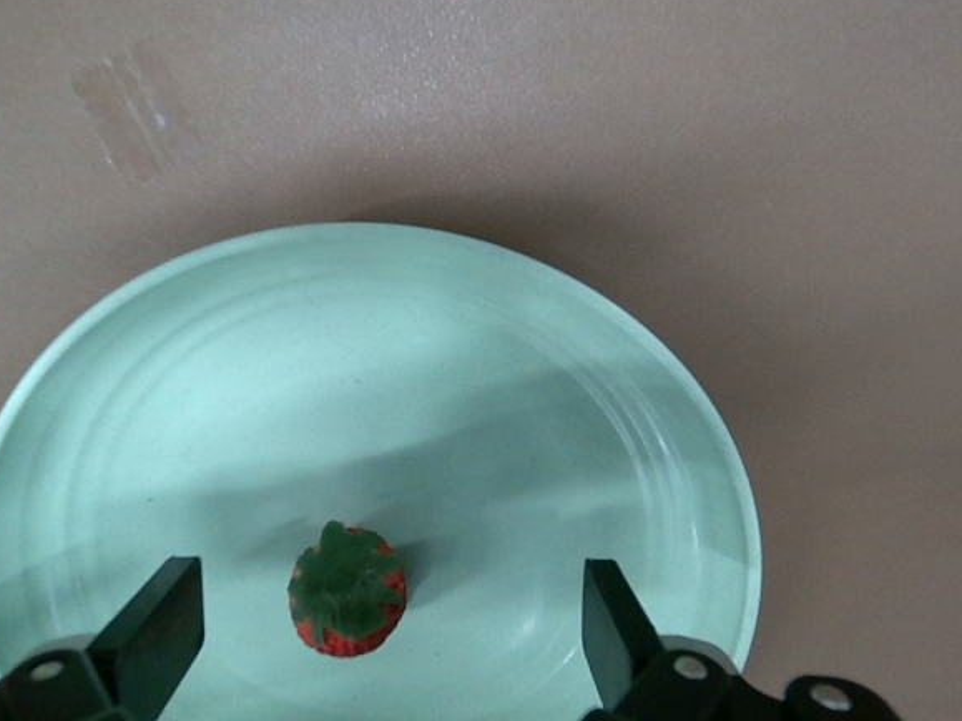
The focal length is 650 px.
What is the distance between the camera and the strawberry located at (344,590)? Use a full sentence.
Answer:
The camera is separated from the strawberry located at (344,590) by 15.7 cm.
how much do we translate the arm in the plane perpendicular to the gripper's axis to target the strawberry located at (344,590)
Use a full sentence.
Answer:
The gripper is lined up with the strawberry located at (344,590) once it moves 1.2 cm to the left and 0.1 cm down.
